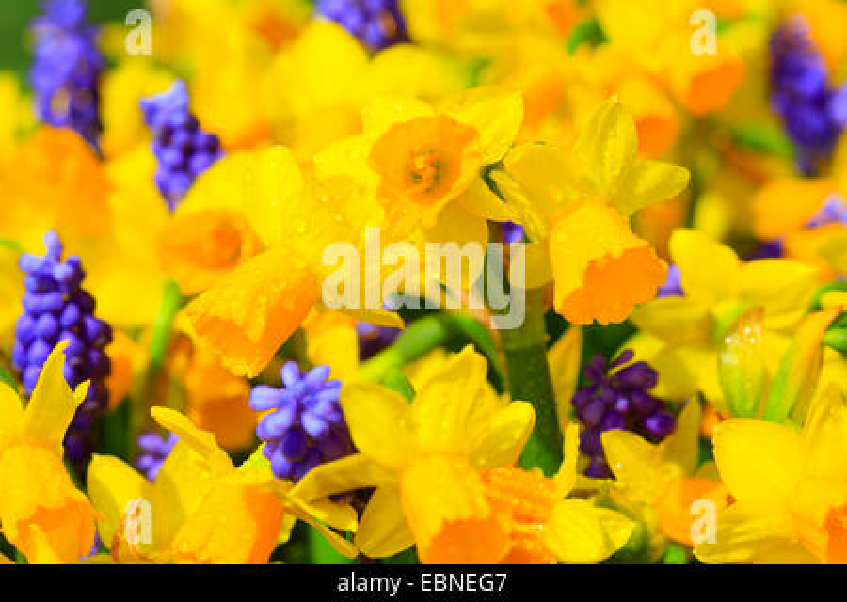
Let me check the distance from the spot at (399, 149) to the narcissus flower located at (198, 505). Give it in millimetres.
Around 85 millimetres.
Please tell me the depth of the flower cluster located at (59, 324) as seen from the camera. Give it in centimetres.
Around 44.5 centimetres.
